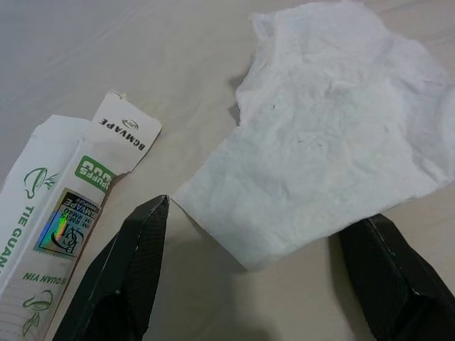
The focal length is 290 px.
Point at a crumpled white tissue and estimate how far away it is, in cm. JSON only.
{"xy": [334, 136], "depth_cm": 10.7}
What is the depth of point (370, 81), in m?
0.121
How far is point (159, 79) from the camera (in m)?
0.170
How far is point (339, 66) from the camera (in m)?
0.131
